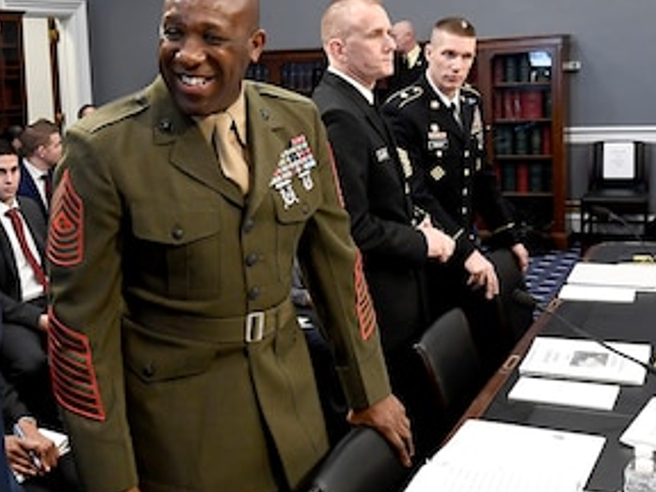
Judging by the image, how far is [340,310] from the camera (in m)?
2.01

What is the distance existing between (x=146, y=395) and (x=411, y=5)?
284 inches

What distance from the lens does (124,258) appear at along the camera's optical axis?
5.90 feet

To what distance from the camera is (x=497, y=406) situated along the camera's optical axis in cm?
210

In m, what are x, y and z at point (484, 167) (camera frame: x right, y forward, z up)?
(0.62, 3.97, 0.31)

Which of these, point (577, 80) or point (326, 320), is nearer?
point (326, 320)

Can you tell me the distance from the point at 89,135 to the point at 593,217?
6.88 meters

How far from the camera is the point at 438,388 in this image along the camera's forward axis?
223cm

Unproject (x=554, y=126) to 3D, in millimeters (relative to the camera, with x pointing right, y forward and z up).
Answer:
(1804, 7984, 948)

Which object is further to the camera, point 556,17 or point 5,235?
point 556,17

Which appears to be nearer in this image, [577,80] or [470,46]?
[470,46]

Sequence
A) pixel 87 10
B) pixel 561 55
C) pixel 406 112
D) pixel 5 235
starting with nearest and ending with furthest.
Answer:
pixel 406 112, pixel 5 235, pixel 561 55, pixel 87 10

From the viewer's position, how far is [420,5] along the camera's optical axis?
8522 mm

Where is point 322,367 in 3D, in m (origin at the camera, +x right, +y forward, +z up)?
(-0.02, 3.01, -0.37)

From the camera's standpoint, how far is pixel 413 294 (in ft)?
10.1

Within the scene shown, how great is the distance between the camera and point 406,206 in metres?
3.06

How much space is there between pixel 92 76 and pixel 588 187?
488 cm

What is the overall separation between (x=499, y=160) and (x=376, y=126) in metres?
5.55

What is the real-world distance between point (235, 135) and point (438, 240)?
123 cm

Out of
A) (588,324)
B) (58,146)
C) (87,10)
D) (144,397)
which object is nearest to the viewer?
(144,397)

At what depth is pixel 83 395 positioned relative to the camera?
5.60 feet

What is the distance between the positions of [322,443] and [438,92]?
1838 mm

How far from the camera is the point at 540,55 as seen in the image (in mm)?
7949
